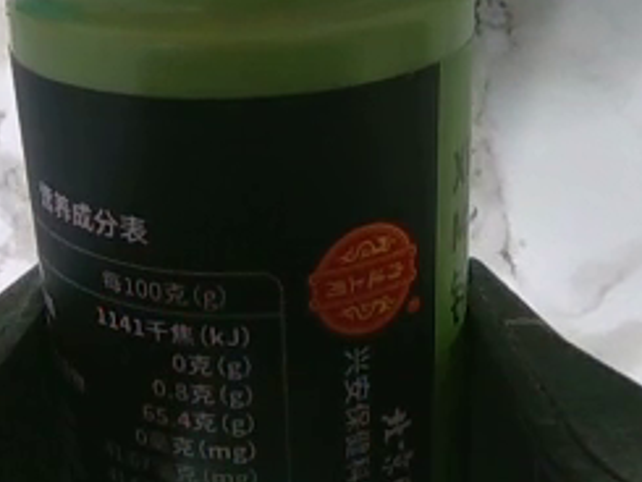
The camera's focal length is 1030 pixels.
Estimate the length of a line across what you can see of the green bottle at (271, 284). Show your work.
True size ≈ 4.5 cm
Endpoints: (45, 284), (462, 284)
Size in the image = 462 − 45 = 417 px
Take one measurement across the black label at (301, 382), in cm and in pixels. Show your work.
True size ≈ 3.9 cm
Endpoints: (68, 384), (433, 381)
Size in the image = √((433 − 68)² + (384 − 381)²) = 365 px
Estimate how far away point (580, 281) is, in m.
0.23
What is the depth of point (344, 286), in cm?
10.1
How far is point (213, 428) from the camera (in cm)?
10.4
